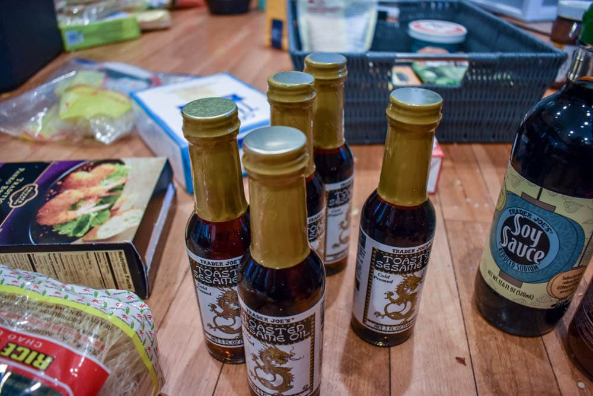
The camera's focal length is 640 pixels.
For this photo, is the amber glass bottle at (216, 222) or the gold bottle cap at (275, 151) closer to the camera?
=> The gold bottle cap is nearer.
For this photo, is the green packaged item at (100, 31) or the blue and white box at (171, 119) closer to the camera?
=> The blue and white box is nearer.
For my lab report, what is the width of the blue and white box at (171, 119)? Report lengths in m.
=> Roughly 0.130 metres.
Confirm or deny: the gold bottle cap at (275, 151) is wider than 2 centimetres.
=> yes
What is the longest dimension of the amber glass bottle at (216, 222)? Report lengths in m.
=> Roughly 0.156 metres at its longest.
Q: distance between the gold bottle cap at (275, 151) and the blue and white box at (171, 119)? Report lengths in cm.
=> Straight line: 30.7 centimetres.
